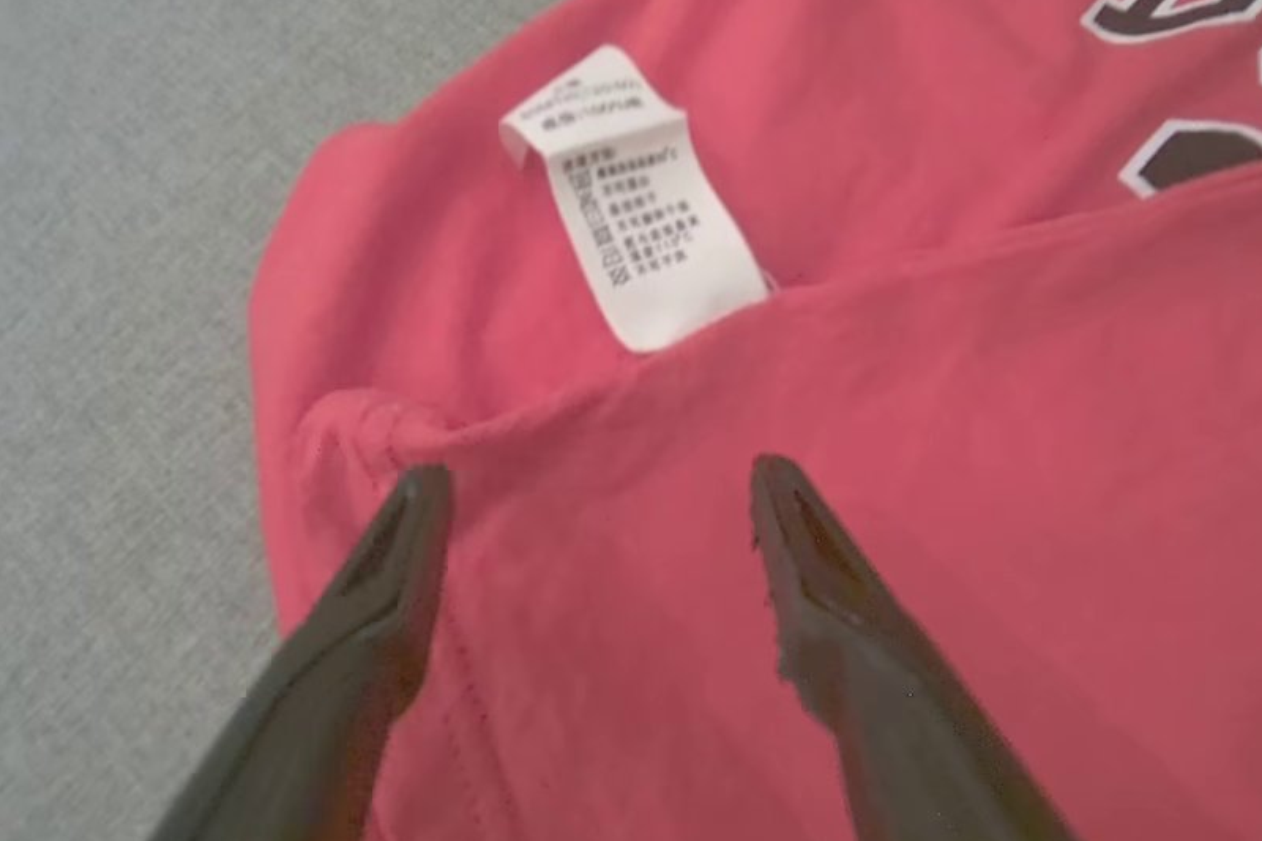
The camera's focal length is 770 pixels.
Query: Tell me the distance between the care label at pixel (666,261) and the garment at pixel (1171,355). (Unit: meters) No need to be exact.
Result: ~0.08 m
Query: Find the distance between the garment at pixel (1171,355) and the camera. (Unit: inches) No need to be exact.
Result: ~5 in
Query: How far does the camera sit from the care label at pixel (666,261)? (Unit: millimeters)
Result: ~121 mm
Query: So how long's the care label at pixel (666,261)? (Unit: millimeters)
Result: ~47 mm
